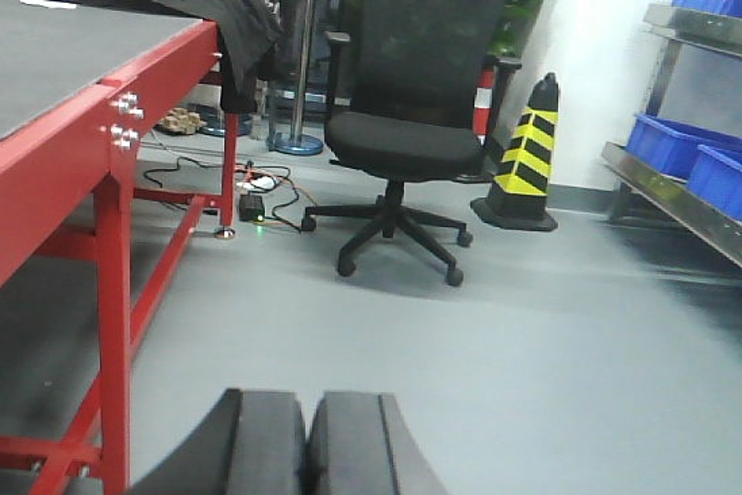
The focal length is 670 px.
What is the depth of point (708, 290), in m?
2.433
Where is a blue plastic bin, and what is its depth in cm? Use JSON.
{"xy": [716, 175], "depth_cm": 223.3}
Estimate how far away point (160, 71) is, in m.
0.947
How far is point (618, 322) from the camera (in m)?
2.150
